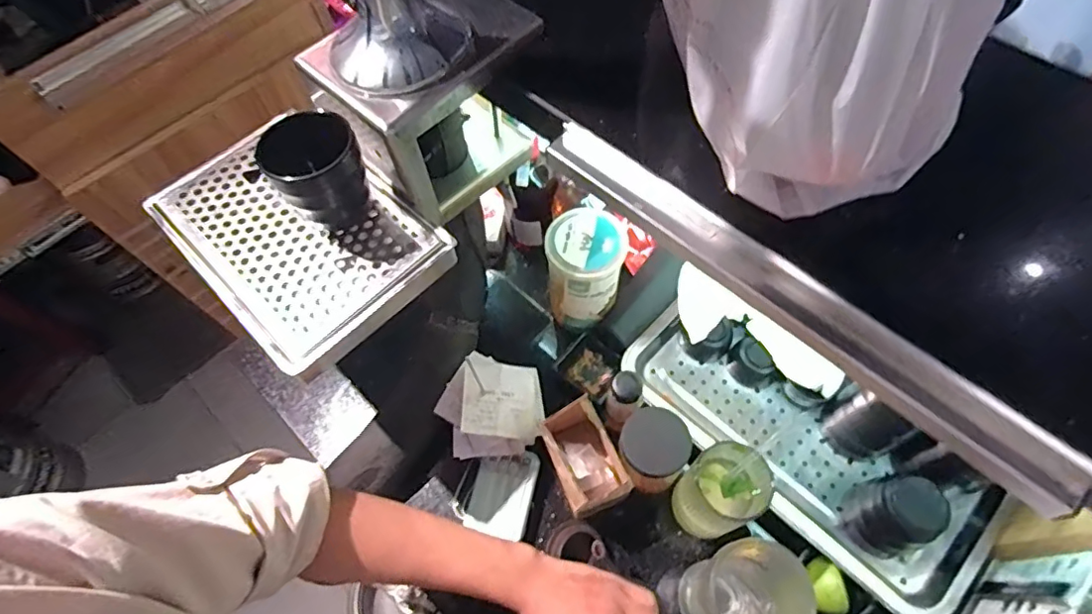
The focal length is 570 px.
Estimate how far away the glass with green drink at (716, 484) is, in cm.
55.7
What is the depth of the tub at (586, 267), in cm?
67.2
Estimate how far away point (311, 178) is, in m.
0.440
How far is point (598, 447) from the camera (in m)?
0.579
